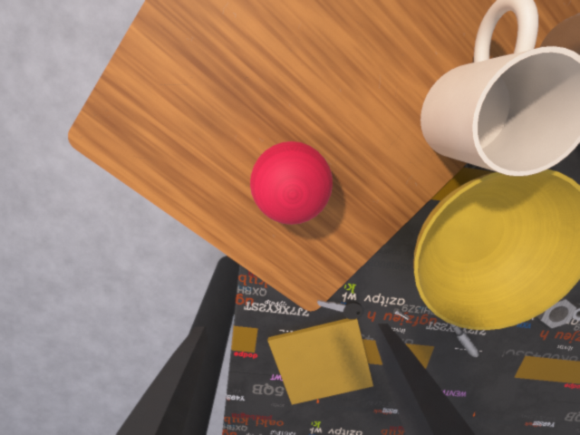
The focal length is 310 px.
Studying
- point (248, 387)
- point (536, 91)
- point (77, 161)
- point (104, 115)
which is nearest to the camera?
point (536, 91)

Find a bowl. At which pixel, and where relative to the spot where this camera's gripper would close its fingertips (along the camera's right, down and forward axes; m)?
[500, 249], offset (0.211, -0.009, 0.197)

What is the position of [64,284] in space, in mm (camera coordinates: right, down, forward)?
(-742, 220, 1008)

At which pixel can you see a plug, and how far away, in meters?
[465, 341], 0.343 meters

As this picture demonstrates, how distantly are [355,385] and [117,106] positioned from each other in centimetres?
38.7

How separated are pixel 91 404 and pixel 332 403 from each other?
4.133 ft

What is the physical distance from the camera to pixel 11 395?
3.826 ft

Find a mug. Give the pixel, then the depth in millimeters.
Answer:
(514, 107), 256 millimeters

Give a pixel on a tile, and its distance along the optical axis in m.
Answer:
[322,361], 0.353 m

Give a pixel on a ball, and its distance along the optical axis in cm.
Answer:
(291, 182), 21.6 cm

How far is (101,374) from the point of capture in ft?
3.750

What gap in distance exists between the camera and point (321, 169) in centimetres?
22.5

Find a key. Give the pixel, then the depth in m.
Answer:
(345, 308), 0.328 m

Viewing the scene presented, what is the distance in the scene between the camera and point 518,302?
0.292m

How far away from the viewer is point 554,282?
0.281 metres

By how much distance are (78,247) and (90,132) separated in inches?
34.48

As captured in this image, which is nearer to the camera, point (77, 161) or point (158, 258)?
point (77, 161)

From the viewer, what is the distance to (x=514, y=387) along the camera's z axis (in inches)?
15.07

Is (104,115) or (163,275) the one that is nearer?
(104,115)

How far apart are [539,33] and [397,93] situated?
0.119 meters

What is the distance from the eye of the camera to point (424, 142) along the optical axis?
0.898ft

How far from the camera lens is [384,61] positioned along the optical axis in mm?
250

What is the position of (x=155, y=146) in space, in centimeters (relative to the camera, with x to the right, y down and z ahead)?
(-11.8, -6.3, 26.9)
